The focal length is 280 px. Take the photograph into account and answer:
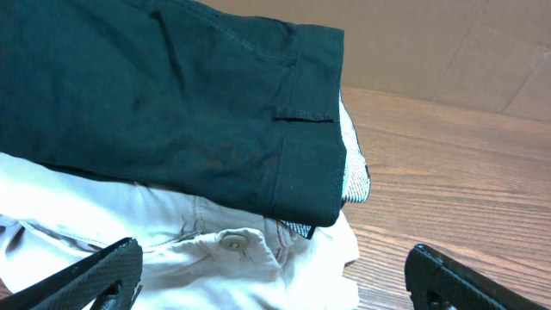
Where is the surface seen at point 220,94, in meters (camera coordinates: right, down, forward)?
(-0.042, -0.046, 0.211)

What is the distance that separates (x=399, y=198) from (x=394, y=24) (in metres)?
0.341

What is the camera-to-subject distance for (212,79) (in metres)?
0.216

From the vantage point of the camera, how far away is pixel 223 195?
14.4cm

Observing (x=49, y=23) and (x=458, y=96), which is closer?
(x=49, y=23)

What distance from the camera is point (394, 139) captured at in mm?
452

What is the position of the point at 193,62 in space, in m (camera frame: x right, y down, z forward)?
(-0.066, -0.074, 0.220)

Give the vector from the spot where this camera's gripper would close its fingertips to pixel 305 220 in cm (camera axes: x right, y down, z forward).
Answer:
(1.6, 0.2, 5.8)

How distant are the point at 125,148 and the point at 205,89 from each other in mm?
89

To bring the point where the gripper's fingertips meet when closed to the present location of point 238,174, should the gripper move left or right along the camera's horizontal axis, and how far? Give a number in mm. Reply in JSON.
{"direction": "left", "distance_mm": 19}

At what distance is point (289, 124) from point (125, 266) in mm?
135

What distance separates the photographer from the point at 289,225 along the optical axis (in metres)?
0.159

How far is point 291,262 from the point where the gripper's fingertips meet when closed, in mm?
107

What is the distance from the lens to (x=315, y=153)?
0.544ft

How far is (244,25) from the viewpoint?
0.255 meters

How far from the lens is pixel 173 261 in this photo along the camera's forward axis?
0.529 feet

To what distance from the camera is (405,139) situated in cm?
45.6

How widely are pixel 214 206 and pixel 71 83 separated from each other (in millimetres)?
108

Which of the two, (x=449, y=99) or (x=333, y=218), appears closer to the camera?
(x=333, y=218)

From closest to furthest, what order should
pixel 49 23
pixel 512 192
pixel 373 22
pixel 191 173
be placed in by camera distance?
pixel 191 173 < pixel 49 23 < pixel 512 192 < pixel 373 22

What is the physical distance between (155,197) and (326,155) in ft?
0.328

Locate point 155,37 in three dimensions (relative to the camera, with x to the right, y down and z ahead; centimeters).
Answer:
(-9.8, -9.6, 22.5)

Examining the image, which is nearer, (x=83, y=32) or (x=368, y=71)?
(x=83, y=32)

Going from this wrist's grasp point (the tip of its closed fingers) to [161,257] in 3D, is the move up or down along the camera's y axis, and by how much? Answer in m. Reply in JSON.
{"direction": "down", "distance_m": 0.024}

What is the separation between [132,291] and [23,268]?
135 mm

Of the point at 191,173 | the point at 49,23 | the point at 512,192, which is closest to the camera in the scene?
the point at 191,173

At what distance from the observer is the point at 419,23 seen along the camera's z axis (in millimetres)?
500
